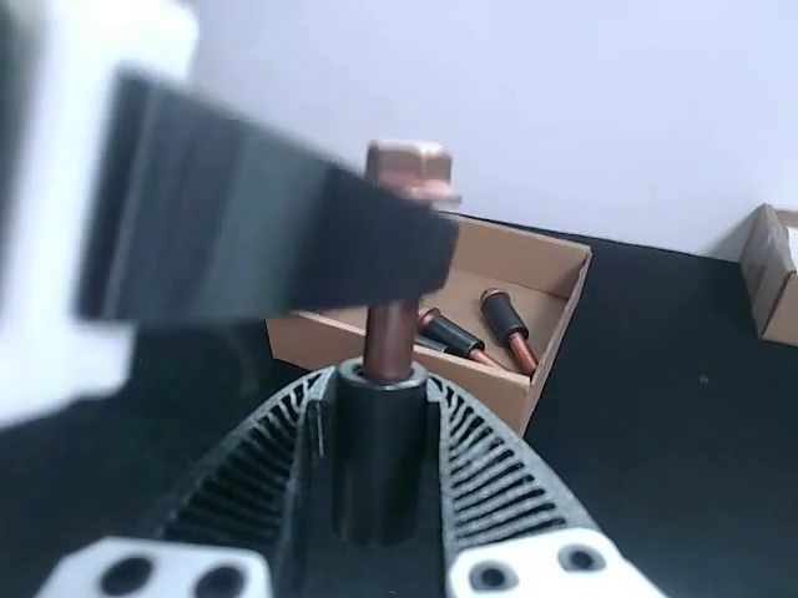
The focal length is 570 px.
To fit around the dark round metal sleeve @ x=380, y=417, the fingers should spread 0.019 meters.
Measured from the camera, the closer of the dark round metal sleeve @ x=380, y=417 and the cardboard box @ x=539, y=268 is the dark round metal sleeve.
